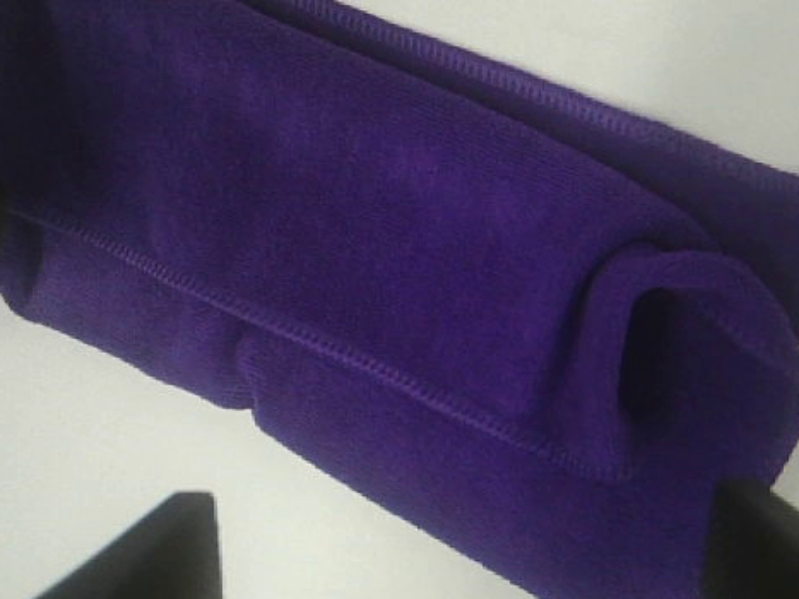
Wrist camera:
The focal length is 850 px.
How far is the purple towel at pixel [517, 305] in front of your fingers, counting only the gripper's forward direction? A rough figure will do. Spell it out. thirteen centimetres
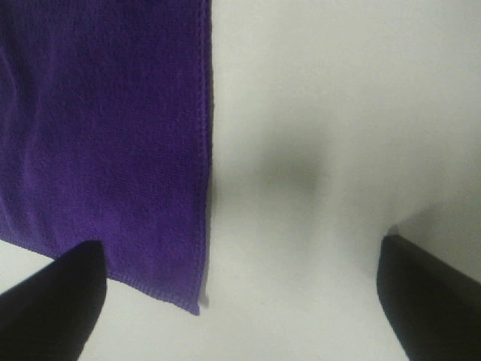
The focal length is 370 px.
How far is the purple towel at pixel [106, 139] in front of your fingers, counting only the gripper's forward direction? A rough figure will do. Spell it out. six centimetres
